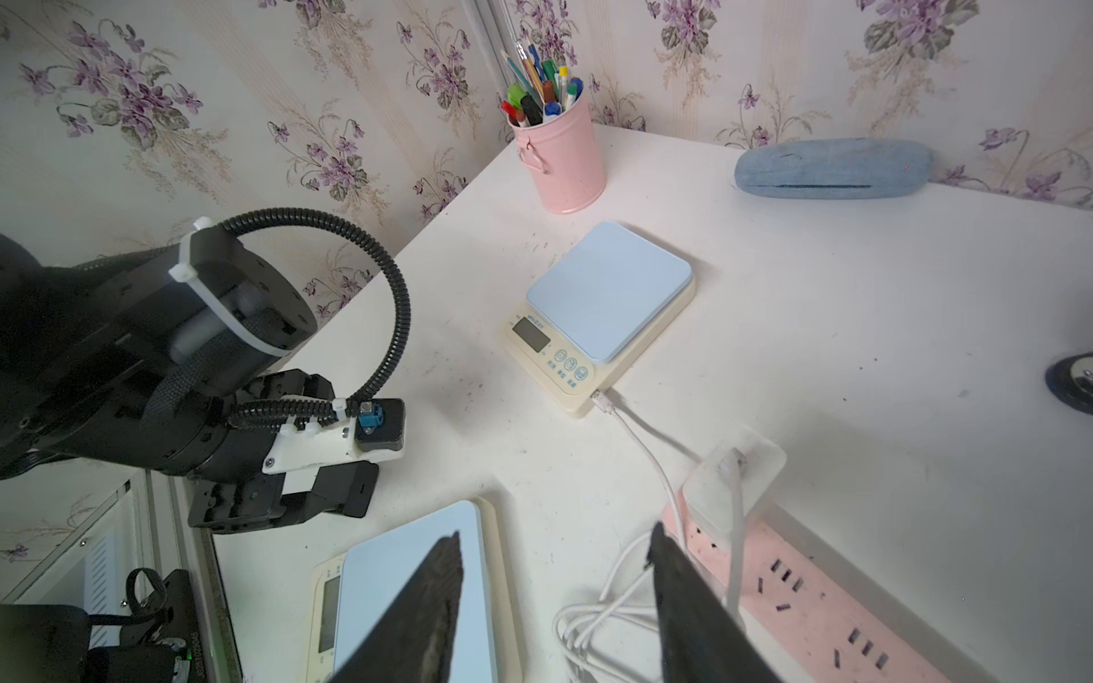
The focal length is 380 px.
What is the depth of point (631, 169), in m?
0.506
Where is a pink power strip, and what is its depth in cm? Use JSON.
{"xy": [817, 622], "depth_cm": 20.8}
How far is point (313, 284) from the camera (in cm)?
59.1
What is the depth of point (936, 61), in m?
0.325
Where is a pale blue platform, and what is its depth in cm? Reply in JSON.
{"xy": [605, 290], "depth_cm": 37.1}
